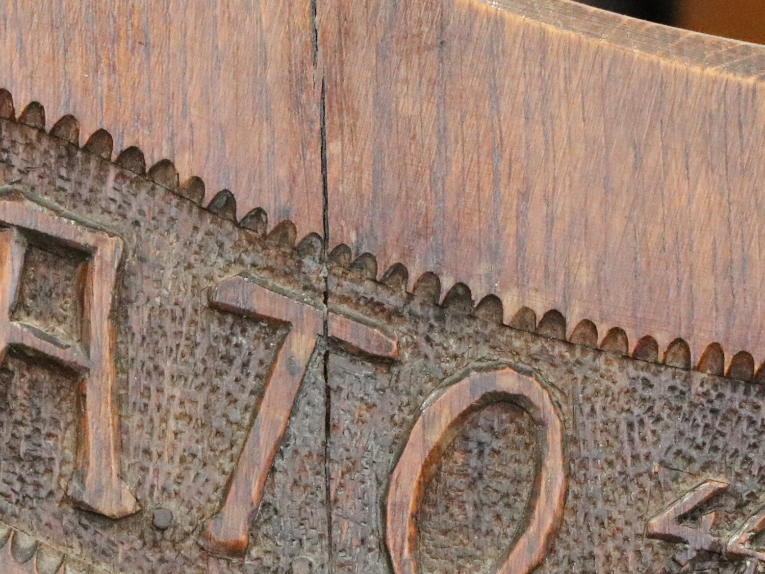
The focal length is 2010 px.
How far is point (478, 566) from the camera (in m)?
0.377
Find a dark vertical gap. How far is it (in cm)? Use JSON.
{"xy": [325, 413], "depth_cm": 37.4}
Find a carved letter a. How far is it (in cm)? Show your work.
Pixel: (46, 348)
Edge pixels: (23, 195), (78, 505)
Apparent size = √((78 − 23)² + (505 − 195)²) = 315 px
Physical size ≈ 5.8 cm
Depth = focal length × physical size / apparent size = 2010 × 5.8 / 315 = 37.0 cm
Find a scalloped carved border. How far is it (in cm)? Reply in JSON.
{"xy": [311, 247], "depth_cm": 37.0}
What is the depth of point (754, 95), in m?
0.362
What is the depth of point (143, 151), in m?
0.368
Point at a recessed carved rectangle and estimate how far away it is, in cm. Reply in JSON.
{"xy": [264, 419], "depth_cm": 37.3}
